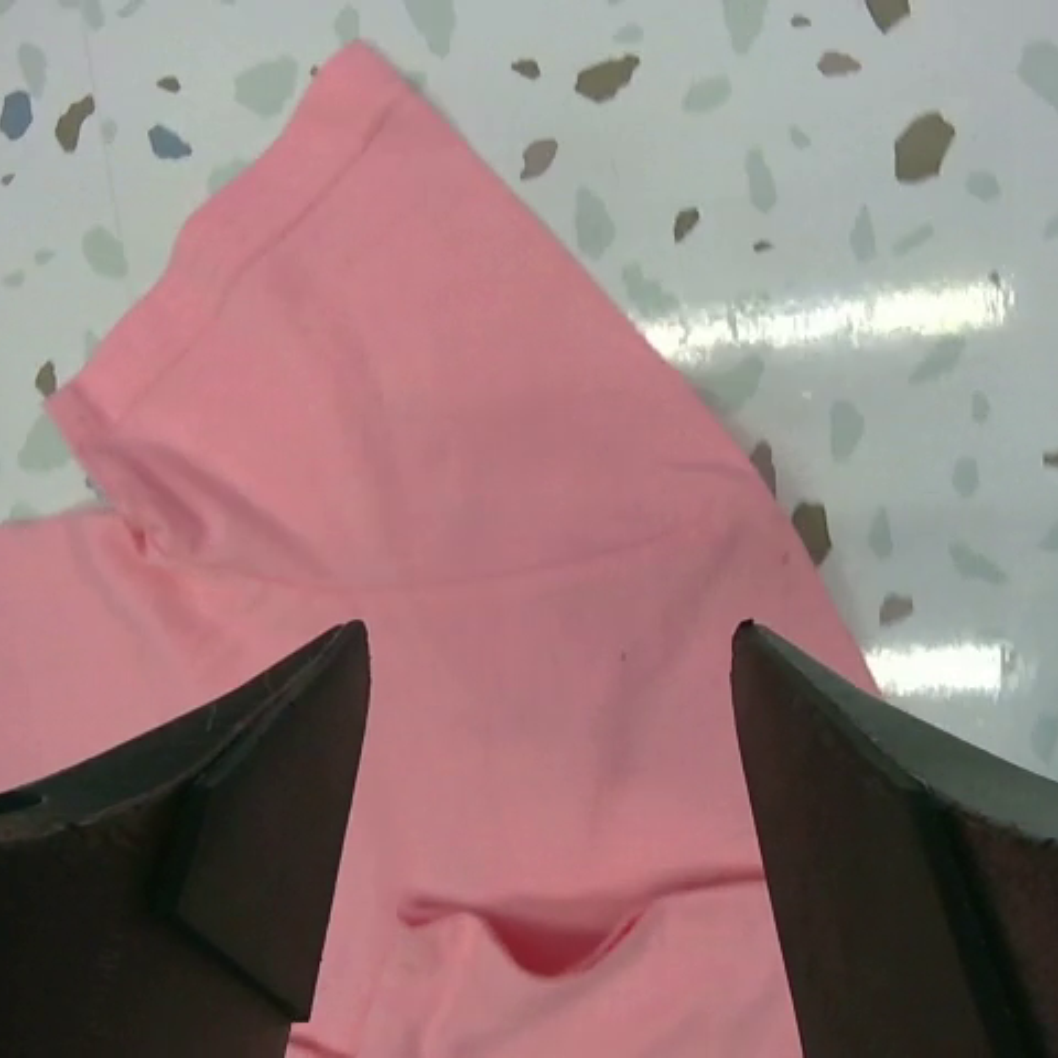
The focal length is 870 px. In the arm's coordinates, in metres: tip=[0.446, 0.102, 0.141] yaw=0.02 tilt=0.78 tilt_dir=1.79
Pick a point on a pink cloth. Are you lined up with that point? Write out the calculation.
Pink cloth: pixel (373, 408)
Spot straight below the gripper: (629, 555)
Gap right in the picture ≈ -0.082 m
Gap up in the picture ≈ 0.046 m
Picture right, in the arm's axes = (cos(yaw), sin(yaw)) = (cos(0.02), sin(0.02)) = (1.000, 0.020)
Picture up, in the arm's axes = (-sin(yaw), cos(yaw)) = (-0.020, 1.000)
Move = gap right × picture right + gap up × picture up = -0.082 × (1.000, 0.020) + 0.046 × (-0.020, 1.000) = (-0.083, 0.044) m
Target = tip + move = (0.446, 0.102) + (-0.083, 0.044) = (0.363, 0.146) m
Length of the move = √((-0.083)² + 0.044²) = 0.094 m
Lined up (within 0.02 m)? 0.094 ≥ 0.02, so no
